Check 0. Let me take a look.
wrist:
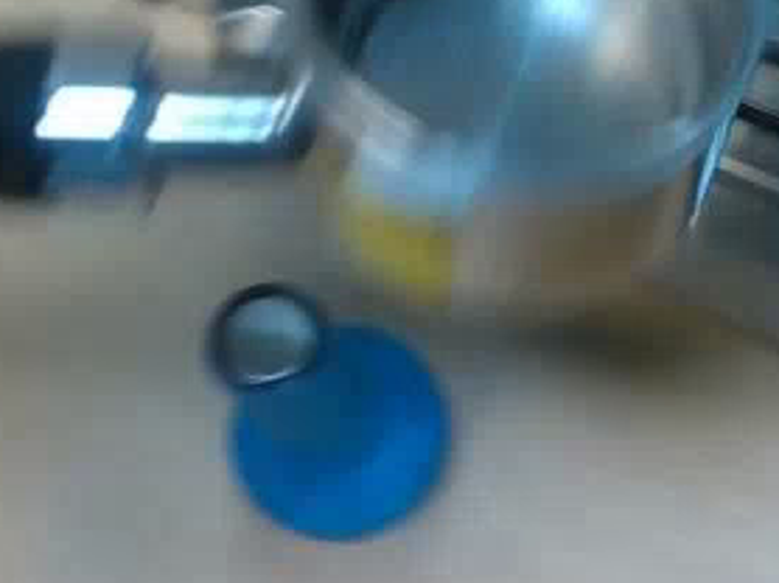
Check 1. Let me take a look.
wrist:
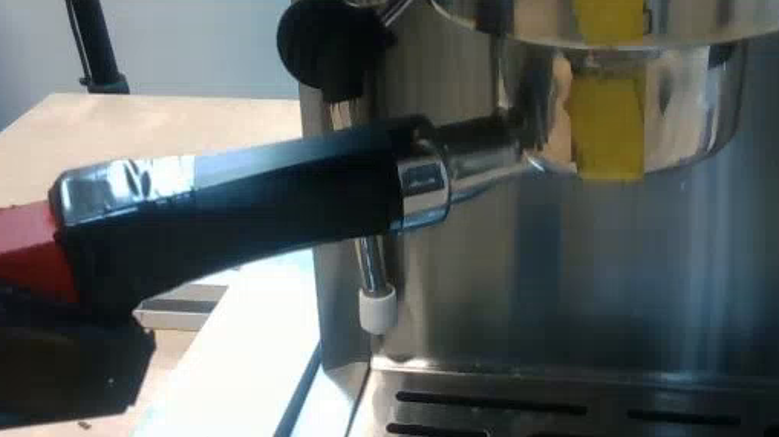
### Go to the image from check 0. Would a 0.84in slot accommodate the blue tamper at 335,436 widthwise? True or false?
False

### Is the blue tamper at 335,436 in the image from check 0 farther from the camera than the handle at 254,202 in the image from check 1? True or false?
True

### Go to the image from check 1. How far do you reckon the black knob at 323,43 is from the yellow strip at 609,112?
4in

